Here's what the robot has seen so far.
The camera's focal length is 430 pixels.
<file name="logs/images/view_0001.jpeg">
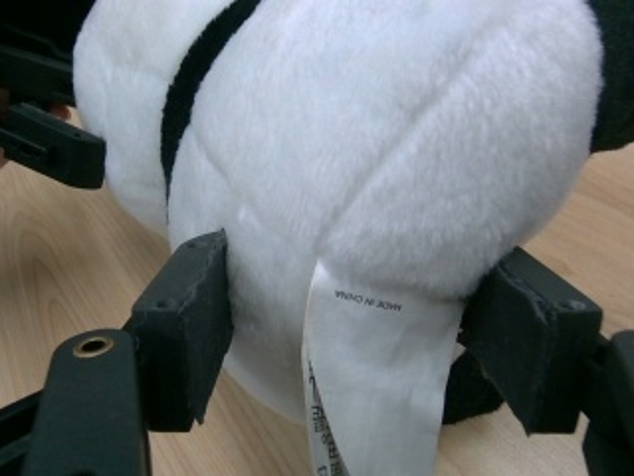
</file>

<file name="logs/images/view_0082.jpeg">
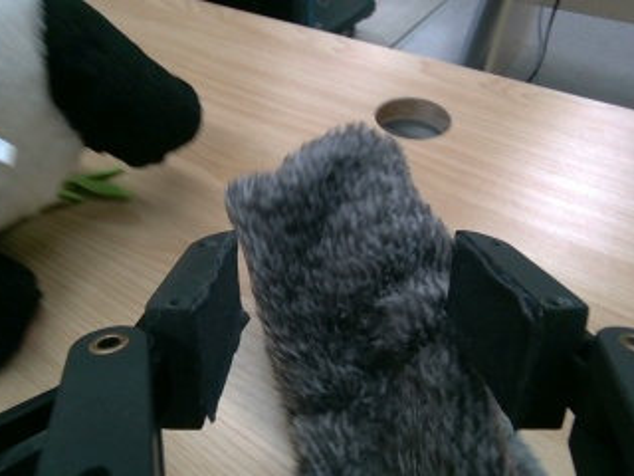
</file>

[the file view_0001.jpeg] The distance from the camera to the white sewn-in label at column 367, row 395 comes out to 10.1 cm.
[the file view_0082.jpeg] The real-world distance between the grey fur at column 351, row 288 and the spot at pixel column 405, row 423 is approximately 3.9 cm.
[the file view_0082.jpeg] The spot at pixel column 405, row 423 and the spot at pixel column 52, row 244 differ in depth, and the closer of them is the spot at pixel column 405, row 423.
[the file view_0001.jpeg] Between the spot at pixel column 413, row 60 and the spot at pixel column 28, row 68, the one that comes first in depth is the spot at pixel column 413, row 60.
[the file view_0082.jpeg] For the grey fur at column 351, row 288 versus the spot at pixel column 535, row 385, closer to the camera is the spot at pixel column 535, row 385.
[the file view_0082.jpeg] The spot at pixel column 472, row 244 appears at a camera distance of 9.2 cm.
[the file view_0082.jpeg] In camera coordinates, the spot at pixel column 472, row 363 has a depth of 9.2 cm.
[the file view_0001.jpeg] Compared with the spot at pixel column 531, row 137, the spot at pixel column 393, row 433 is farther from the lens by 2.0 cm.
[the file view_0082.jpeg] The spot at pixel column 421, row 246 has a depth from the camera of 11.0 cm.
